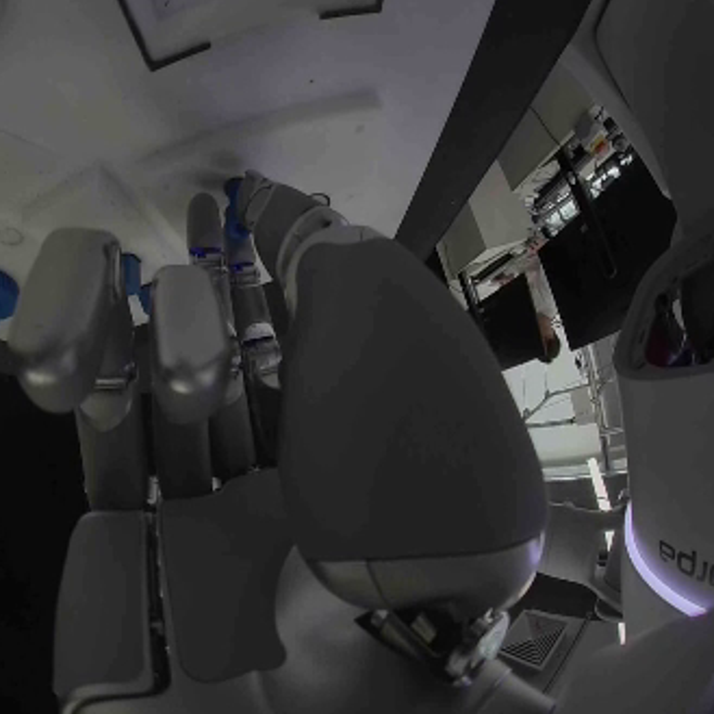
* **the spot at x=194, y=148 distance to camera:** 0.092 meters
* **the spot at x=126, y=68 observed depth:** 0.053 meters
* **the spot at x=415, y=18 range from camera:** 0.079 meters
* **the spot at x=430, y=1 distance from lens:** 0.074 meters
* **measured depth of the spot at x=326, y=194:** 0.156 meters
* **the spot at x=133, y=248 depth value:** 0.126 meters
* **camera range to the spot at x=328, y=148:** 0.123 meters
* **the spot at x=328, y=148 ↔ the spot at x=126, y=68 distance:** 0.092 meters
